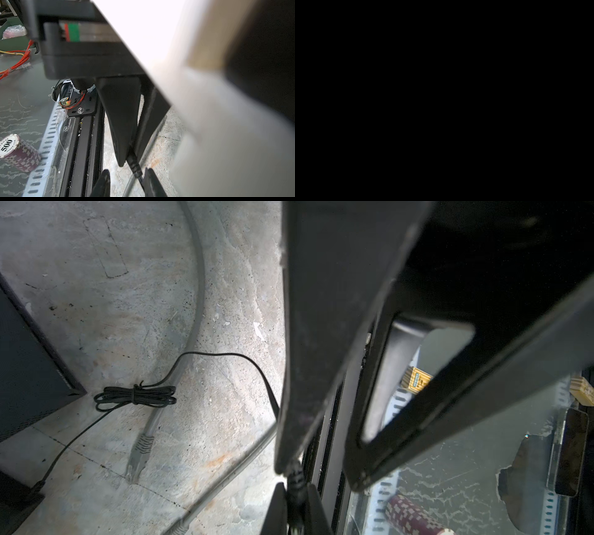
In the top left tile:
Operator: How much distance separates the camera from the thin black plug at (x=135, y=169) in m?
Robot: The thin black plug at (x=135, y=169) appears at a camera distance of 0.102 metres.
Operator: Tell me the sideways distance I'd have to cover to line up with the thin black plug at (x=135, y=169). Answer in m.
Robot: The lateral move that lines the hand up with the thin black plug at (x=135, y=169) is 0.007 metres right.
